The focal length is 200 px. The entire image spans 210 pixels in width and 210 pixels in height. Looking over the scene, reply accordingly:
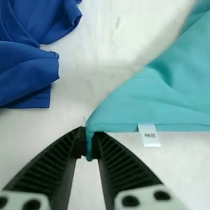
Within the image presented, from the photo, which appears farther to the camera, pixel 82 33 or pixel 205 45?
pixel 82 33

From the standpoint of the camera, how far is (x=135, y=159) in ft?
0.325

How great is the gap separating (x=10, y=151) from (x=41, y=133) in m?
0.046

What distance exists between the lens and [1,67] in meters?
0.198

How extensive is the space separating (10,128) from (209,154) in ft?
0.724

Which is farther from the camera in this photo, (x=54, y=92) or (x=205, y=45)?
(x=54, y=92)

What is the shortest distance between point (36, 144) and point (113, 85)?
0.113m

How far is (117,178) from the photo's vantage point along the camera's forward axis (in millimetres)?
88

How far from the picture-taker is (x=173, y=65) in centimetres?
18.0

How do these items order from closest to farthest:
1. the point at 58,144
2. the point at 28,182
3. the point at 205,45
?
the point at 28,182, the point at 58,144, the point at 205,45

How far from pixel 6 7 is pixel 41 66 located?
6.8 centimetres

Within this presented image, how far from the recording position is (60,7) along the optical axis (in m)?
0.197

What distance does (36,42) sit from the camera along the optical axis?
0.209m

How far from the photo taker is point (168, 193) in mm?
77

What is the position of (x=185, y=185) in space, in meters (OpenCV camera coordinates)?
(0.082, 0.083, 0.207)

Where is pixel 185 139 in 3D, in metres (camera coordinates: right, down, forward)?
(0.082, 0.035, 0.205)

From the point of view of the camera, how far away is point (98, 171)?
220 mm
